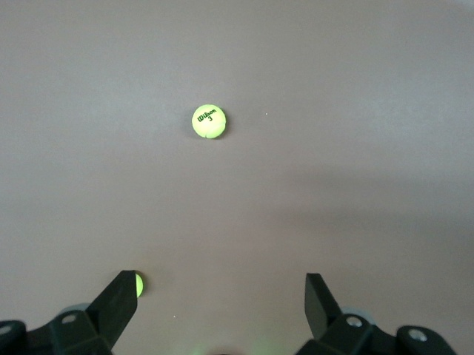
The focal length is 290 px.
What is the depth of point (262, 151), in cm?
63.8
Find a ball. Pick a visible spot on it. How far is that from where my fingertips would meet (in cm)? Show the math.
Where the fingertips would meet: at (221, 289), depth ≈ 16.4 cm
Ball: at (208, 117), depth ≈ 57.0 cm
Ahead = object depth - fingertip depth = 57.0 - 16.4 = 40.6 cm
Right of the fingertips ≈ -5.1 cm
Down from the fingertips ≈ -18.7 cm
Total distance = sqrt(ahead^2 + right^2 + down^2) = sqrt(40.6^2 + (-5.1)^2 + (-18.7)^2) = 45.0 cm
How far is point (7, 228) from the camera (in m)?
0.680
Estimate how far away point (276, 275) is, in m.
0.680
